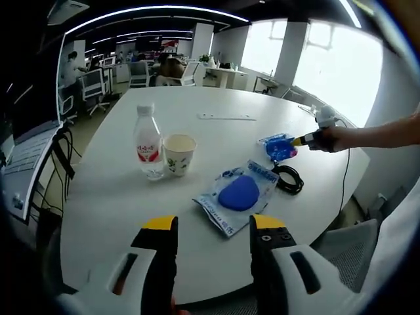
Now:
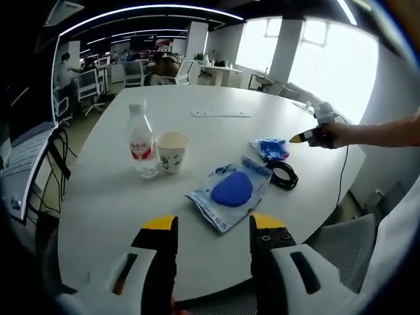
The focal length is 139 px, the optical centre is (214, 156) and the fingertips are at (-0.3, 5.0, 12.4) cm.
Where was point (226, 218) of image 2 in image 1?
[232, 222]
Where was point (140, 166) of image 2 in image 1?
[146, 168]
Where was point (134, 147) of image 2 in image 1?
[142, 150]
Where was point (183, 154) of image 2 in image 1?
[191, 157]
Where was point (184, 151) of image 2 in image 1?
[192, 155]
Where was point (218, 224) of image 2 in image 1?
[225, 228]
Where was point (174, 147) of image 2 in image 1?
[182, 150]
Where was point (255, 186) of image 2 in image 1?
[261, 190]
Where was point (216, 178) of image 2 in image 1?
[223, 181]
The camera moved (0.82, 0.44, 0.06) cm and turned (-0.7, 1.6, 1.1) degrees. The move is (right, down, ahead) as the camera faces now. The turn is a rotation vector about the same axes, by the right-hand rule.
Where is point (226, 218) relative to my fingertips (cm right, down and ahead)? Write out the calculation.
Same point in image 1: (232, 222)
Lens distortion: small
With the camera's turn undone = (232, 222) rotated by (0.7, -1.6, -1.1) degrees = (229, 219)
Disparity in x = 229 - 226 = 3 px, too small to triangulate
Estimated depth: about 25.1 cm
Right of the camera: about 2.3 cm
Down from the camera: about 12.1 cm
Offset = (right, down, depth) - fingertips = (2.3, 12.1, 25.1) - (-0.3, 5.0, 12.4) = (2.6, 7.1, 12.7) cm
Between the fingers? no
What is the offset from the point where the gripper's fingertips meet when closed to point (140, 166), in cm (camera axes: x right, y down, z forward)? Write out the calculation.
Same point in image 1: (146, 168)
Lens distortion: small
With the camera's turn undone = (146, 168) rotated by (0.7, -1.6, -1.1) degrees = (141, 168)
Disparity in y = 168 - 166 = 2 px, too small to triangulate
Estimated depth: about 26.9 cm
Right of the camera: about -16.0 cm
Down from the camera: about 2.1 cm
Offset = (right, down, depth) - fingertips = (-16.0, 2.1, 26.9) - (-0.3, 5.0, 12.4) = (-15.7, -2.9, 14.5) cm
Between the fingers? no
